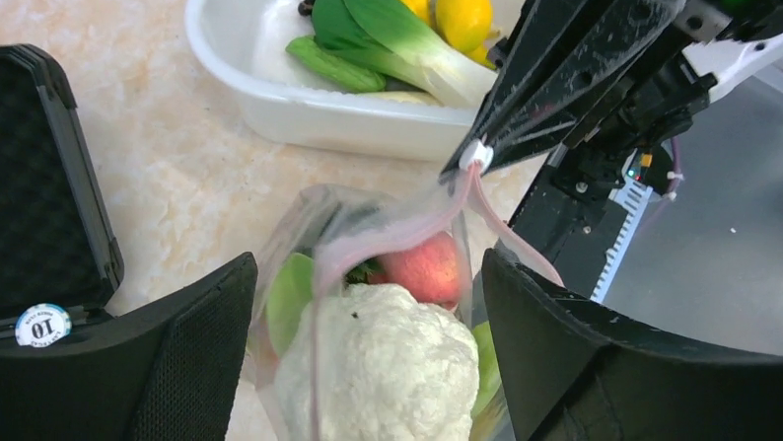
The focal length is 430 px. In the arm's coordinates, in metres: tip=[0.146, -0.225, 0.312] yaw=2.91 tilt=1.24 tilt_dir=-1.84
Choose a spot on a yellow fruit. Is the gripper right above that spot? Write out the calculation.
Yellow fruit: at (462, 2)
Spot straight below the gripper: (338, 331)
Gap right in the picture ≈ 0.114 m
Gap up in the picture ≈ 0.320 m
Picture right, in the arm's axes = (cos(yaw), sin(yaw)) = (cos(2.91), sin(2.91)) = (-0.973, 0.230)
Picture up, in the arm's axes = (-sin(yaw), cos(yaw)) = (-0.230, -0.973)
Move = gap right * picture right + gap up * picture up = 0.114 * (-0.973, 0.230) + 0.320 * (-0.230, -0.973) = (-0.185, -0.285) m
New position = tip + move = (0.146, -0.225) + (-0.185, -0.285) = (-0.039, -0.510) m
Length of the move = sqrt((-0.185)^2 + (-0.285)^2) = 0.340 m
Lined up (within 0.02 m)? 0.340 >= 0.02, so no
